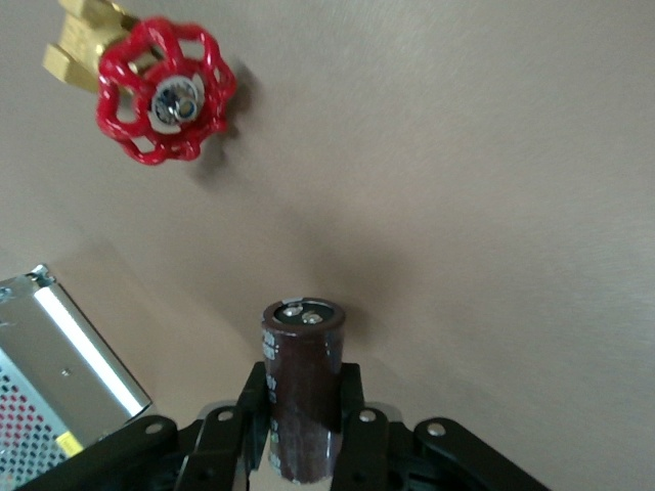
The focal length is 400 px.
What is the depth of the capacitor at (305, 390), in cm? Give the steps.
Actual span ~ 2.5 cm
Edge pixels: (268, 390), (340, 390)
Span in pixels = 340 - 268 = 72 px
Distance = focal length * actual span / span in pixels = 400 * 2.5 / 72 = 13.9 cm
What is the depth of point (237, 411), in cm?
12.0
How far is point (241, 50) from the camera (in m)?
0.155
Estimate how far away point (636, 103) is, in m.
0.129
